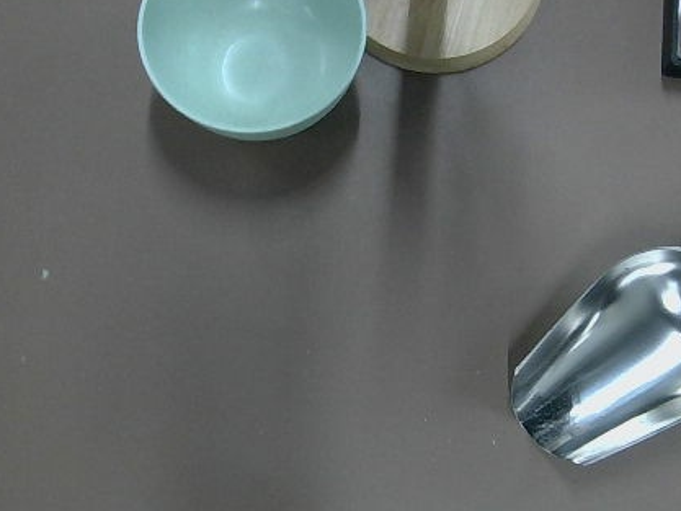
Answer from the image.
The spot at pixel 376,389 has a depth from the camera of 46.2 cm.
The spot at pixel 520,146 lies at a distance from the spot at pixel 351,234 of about 12.5 cm.
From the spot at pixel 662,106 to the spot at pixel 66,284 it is 40.2 cm.
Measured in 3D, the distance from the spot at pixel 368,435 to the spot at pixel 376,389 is 2.8 cm.
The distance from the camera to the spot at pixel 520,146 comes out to 49.0 cm.
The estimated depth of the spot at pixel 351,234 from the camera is 48.4 cm.
